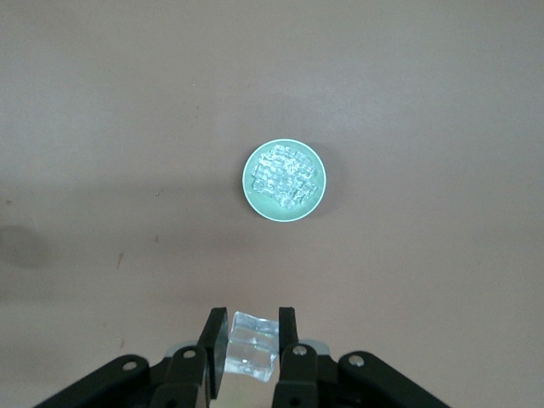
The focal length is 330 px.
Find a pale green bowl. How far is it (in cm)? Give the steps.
Pixel: (263, 204)
Endpoints: (242, 180), (325, 180)
Size in the image = 325 - 242 = 83 px
Real size: about 13.7 cm
Depth = focal length * real size / size in the image = 330 * 13.7 / 83 = 54.5 cm
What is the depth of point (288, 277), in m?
0.620
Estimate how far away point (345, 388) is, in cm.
10.4
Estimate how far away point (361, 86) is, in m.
0.549
